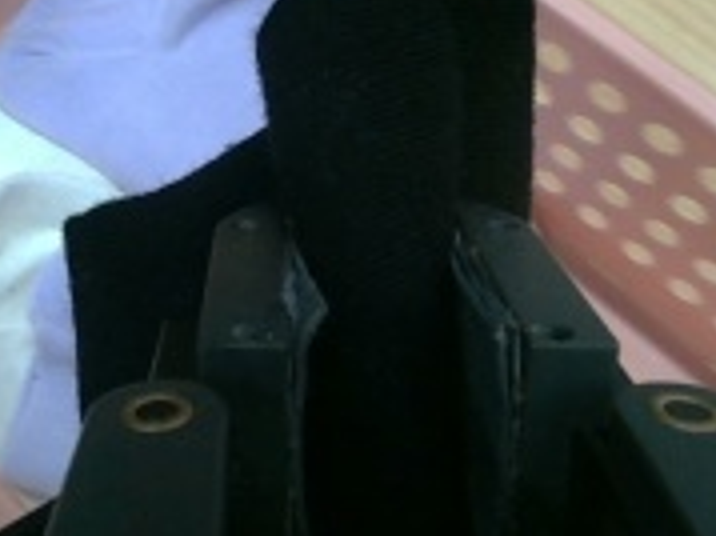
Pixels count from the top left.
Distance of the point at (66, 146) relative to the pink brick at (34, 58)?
This image doesn't seem to have a pink brick in it.
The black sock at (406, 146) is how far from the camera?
0.093m
